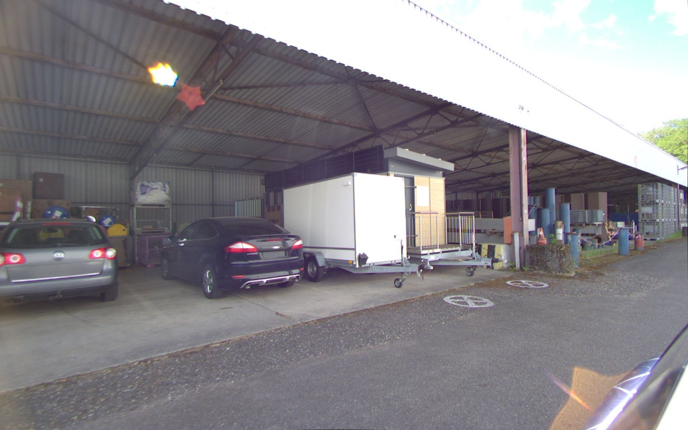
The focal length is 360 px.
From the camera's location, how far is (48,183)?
13650 mm

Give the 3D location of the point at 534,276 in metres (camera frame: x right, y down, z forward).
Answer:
(4.72, 1.53, 8.62)

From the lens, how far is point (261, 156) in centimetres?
1735

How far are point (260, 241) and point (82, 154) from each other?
43.6 feet

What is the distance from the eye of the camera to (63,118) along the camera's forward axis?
1136cm

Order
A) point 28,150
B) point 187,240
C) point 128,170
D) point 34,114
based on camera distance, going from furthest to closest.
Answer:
point 128,170, point 28,150, point 34,114, point 187,240

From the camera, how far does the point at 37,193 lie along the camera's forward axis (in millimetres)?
13398

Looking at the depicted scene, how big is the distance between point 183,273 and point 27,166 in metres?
11.4

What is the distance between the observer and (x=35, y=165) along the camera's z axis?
14278 mm

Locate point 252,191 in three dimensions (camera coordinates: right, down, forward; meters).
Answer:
(-4.95, -1.03, 20.14)

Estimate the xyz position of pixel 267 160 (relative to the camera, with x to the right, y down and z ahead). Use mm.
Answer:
(-3709, -2524, 18406)

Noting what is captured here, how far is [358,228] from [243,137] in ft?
29.2

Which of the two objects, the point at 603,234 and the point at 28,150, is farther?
the point at 603,234

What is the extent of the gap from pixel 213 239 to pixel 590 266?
1032cm

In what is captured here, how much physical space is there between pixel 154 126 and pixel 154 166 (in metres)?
5.49

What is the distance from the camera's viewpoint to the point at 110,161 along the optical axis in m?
15.9

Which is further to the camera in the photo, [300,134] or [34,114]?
[300,134]

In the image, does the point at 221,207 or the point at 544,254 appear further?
the point at 221,207

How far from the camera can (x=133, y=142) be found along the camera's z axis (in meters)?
13.9

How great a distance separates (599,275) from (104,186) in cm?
1837

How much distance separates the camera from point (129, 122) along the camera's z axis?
12.1 metres

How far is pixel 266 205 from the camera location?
48.8 ft

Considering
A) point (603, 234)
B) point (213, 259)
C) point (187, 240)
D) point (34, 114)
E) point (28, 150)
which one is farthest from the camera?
point (603, 234)
